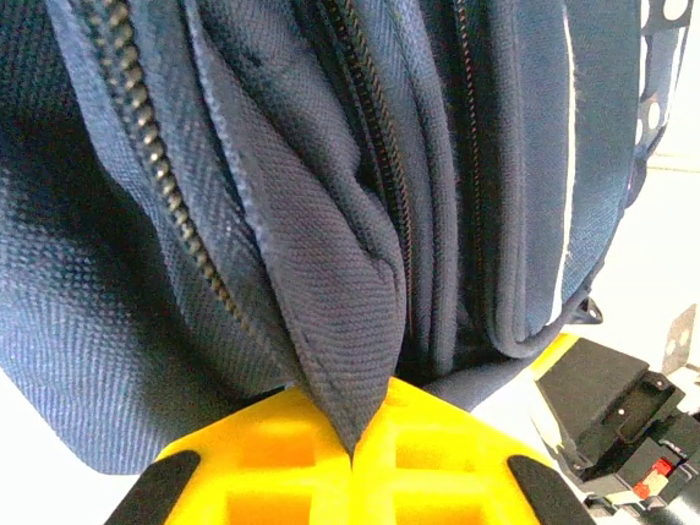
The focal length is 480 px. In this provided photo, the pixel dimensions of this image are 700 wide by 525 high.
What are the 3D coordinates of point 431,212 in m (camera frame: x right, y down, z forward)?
(0.016, -0.010, 0.094)

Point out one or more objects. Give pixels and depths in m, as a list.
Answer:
- student bag (202, 206): 0.058 m

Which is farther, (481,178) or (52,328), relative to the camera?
(481,178)

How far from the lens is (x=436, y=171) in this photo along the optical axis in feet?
0.292

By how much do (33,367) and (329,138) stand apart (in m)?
0.057

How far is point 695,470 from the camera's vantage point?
208mm

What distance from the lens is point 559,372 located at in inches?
10.04

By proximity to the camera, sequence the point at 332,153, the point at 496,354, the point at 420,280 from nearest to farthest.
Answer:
1. the point at 332,153
2. the point at 420,280
3. the point at 496,354

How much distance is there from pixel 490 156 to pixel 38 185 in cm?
8.1

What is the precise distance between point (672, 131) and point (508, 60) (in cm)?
70.8

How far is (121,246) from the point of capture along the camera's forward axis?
6.9 centimetres

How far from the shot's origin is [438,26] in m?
0.087

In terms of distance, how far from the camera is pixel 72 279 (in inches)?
2.54

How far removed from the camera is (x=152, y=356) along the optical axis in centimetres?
7.3

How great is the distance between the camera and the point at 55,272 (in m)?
0.063

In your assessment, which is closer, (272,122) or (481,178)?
(272,122)

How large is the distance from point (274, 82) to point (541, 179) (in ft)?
0.255

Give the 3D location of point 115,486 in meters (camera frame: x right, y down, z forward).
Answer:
(-0.077, 0.073, 0.157)
